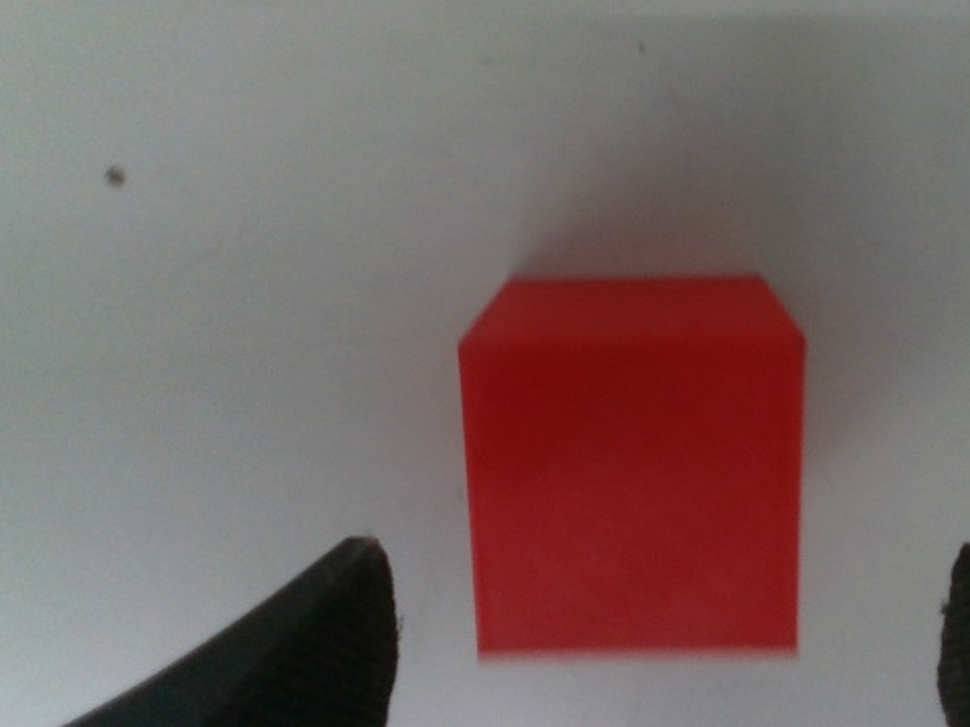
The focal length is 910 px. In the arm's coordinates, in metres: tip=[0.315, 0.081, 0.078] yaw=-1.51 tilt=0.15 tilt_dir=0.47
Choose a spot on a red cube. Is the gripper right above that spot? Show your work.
Red cube: at (635, 465)
Going straight down, the gripper lands at: (672, 531)
Error right in the image ≈ -0.006 m
Error up in the image ≈ 0.010 m
Image right, in the arm's axes = (cos(yaw), sin(yaw)) = (cos(-1.51), sin(-1.51)) = (0.061, -0.998)
Image up, in the arm's axes = (-sin(yaw), cos(yaw)) = (0.998, 0.061)
Move = error right × image right + error up × image up = -0.006 × (0.061, -0.998) + 0.010 × (0.998, 0.061) = (0.010, 0.007) m
New position = tip + move = (0.315, 0.081) + (0.010, 0.007) = (0.325, 0.088) m
Distance to move = √(0.010² + 0.007²) = 0.012 m
Lined up (within 0.02 m)? 0.012 < 0.02, so yes
